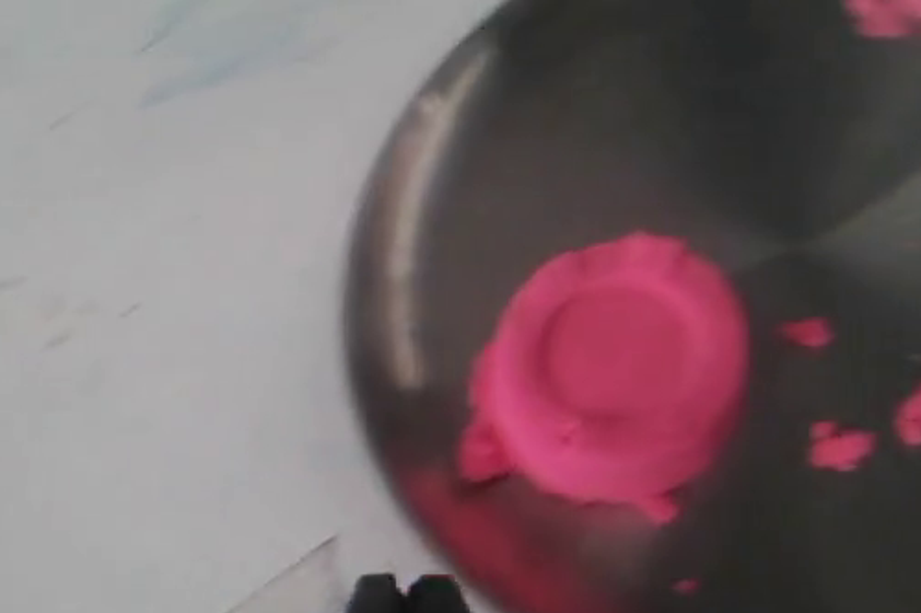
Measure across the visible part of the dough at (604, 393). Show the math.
Actual size ≈ 7.2 cm
Endpoints: (580, 503), (640, 235)
Apparent size = √((640 − 580)² + (503 − 235)²) = 275 px
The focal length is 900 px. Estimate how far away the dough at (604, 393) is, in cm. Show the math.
Depth = focal length × actual size ÷ apparent size = 900 × 7.2 ÷ 275 = 23.6 cm
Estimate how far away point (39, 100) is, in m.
0.39
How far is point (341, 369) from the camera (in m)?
0.29
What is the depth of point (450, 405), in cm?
25.7
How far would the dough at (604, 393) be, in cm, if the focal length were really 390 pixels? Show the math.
Depth = focal length × actual size ÷ apparent size = 390 × 7.2 ÷ 275 = 10.2 cm
